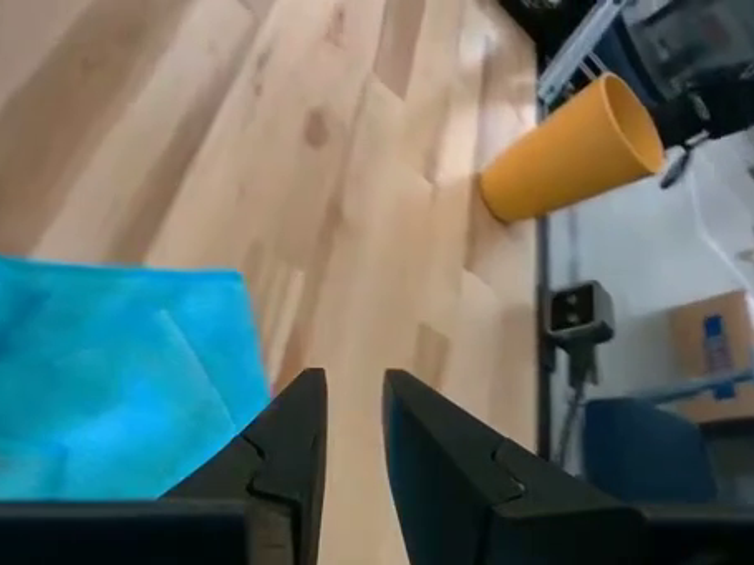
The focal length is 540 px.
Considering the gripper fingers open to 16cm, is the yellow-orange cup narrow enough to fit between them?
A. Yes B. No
A
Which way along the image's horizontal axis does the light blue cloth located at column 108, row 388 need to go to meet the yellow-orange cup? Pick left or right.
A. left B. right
B
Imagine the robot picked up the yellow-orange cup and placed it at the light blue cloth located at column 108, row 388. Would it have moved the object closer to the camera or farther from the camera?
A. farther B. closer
B
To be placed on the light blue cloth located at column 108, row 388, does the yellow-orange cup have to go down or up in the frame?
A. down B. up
A
